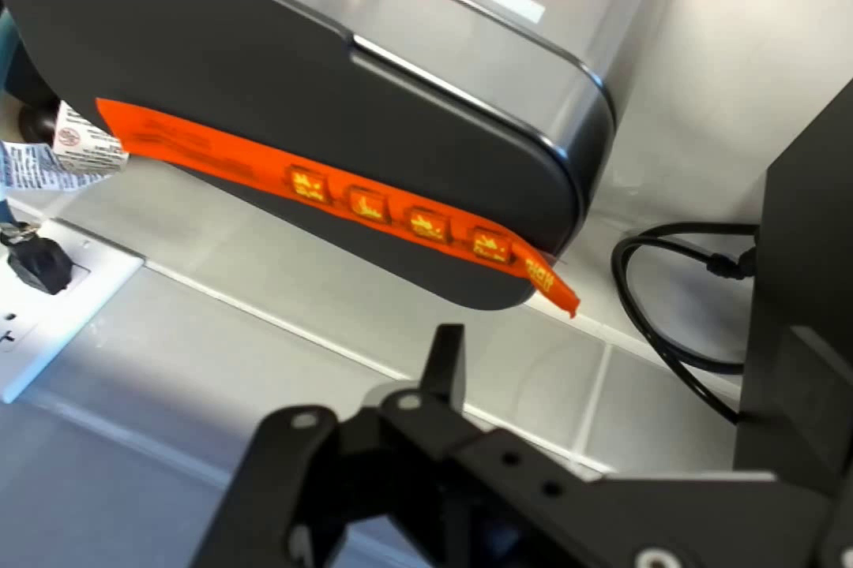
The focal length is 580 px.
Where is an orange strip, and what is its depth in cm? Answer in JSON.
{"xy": [339, 196], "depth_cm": 23.7}
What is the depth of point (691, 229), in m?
0.47
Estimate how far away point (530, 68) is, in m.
0.21
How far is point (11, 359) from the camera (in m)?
0.33
